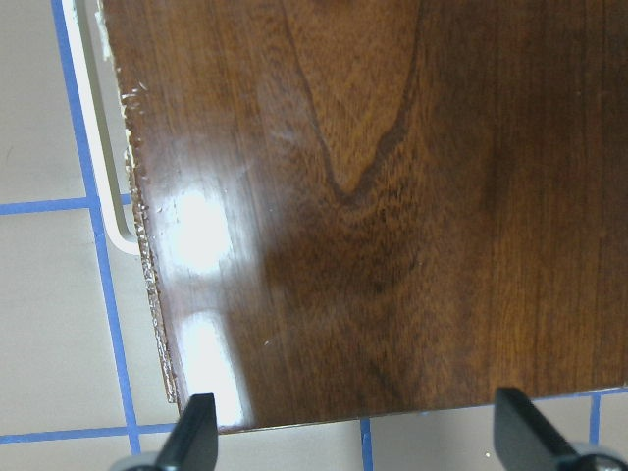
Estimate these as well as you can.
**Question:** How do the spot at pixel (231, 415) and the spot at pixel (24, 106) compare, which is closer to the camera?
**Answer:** the spot at pixel (231, 415)

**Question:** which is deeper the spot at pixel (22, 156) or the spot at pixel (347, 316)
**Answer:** the spot at pixel (22, 156)

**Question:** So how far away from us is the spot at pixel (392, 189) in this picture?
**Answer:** 21.7 cm

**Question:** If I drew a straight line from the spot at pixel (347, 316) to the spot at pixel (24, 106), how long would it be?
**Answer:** 37.0 cm

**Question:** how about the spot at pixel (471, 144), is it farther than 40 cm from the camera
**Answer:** no

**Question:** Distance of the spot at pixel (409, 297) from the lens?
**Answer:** 22.8 cm

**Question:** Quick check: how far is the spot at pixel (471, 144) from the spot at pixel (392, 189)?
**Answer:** 4.2 cm

